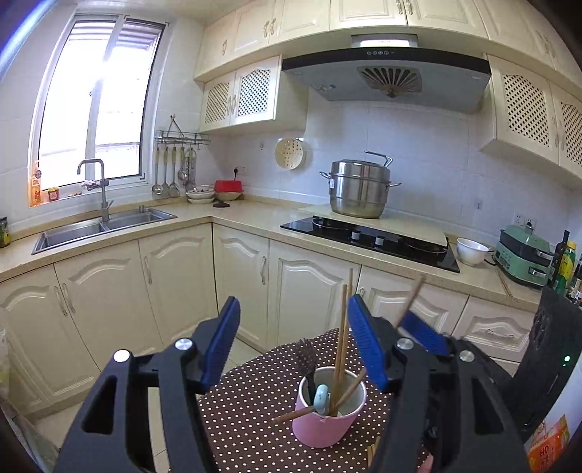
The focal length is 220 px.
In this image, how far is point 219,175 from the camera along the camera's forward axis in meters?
1.53

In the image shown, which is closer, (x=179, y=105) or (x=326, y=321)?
(x=326, y=321)

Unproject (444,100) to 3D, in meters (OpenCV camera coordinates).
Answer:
(0.668, -0.623, 0.662)

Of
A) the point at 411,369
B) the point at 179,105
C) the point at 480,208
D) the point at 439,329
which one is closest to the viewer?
the point at 411,369

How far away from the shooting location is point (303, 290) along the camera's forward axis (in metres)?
0.81

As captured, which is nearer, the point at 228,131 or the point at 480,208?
the point at 480,208

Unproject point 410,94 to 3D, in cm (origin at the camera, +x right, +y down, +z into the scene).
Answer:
(52.1, -65.5, 72.9)

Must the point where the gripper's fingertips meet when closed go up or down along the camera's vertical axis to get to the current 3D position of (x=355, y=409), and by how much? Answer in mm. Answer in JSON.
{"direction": "down", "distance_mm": 149}

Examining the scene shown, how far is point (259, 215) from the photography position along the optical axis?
3.470 ft

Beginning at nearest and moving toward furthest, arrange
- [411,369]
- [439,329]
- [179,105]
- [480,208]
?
[411,369]
[439,329]
[480,208]
[179,105]

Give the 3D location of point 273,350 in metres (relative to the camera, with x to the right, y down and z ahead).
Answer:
(-0.035, 0.196, 0.371)

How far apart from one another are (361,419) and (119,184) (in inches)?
56.82

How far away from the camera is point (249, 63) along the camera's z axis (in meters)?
0.93

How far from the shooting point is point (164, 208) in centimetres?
112.5

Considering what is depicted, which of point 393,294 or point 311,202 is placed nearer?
point 393,294

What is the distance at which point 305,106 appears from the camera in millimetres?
1088

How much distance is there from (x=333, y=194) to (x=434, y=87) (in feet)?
2.11

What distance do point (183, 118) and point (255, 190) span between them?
0.70 metres

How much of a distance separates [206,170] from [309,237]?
3.454 ft

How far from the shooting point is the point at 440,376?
6.1 cm

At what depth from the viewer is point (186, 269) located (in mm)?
954

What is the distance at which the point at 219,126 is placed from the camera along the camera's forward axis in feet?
3.81

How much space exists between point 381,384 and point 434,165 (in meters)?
1.09

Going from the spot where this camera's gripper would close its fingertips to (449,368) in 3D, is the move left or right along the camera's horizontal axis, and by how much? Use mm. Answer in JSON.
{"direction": "right", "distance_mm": 63}

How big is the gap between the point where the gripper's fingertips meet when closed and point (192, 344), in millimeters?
68

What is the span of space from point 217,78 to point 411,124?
118.1cm

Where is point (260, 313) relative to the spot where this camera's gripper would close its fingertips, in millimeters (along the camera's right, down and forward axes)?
(-146, 286, 850)
